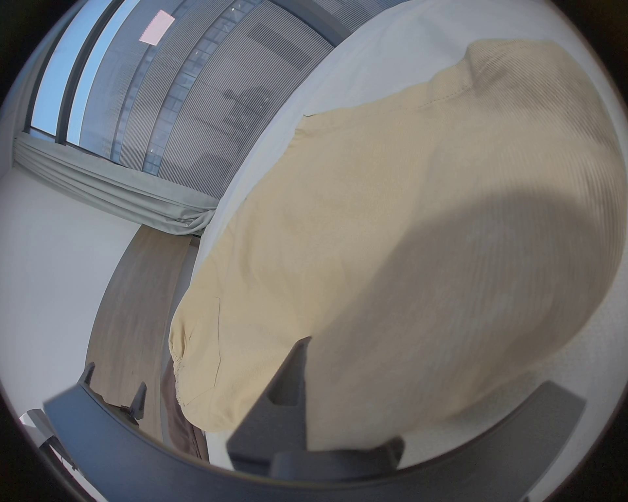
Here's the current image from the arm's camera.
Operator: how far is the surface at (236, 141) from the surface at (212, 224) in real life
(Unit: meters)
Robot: Somewhere around 0.566 meters.
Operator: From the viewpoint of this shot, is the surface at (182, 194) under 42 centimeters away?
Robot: no
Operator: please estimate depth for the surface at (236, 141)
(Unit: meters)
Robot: I'd say 0.913 meters.
